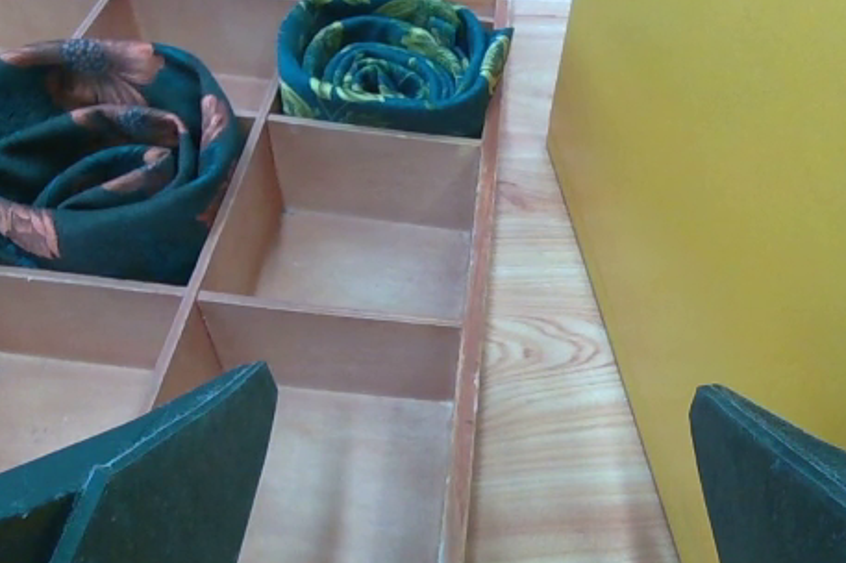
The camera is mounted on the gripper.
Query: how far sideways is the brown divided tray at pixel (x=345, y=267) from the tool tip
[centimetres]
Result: left 5.7 cm
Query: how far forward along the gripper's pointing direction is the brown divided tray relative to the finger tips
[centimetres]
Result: ~11.1 cm
